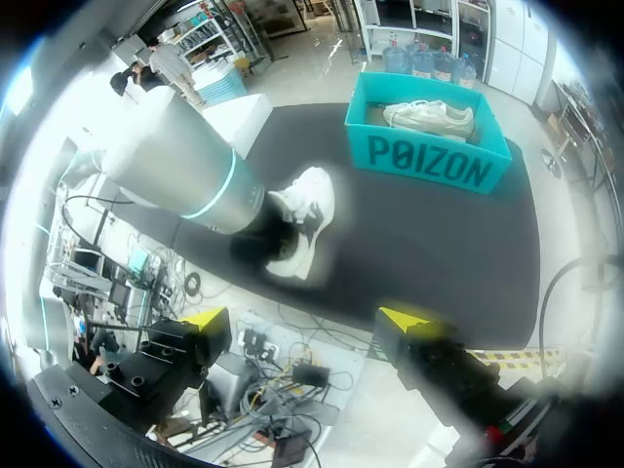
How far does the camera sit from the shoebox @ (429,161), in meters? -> around 0.396 m
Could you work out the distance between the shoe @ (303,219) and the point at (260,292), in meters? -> around 0.215 m
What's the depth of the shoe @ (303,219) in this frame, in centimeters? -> around 43.4 cm
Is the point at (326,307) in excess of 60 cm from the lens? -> no
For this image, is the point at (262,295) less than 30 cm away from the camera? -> no
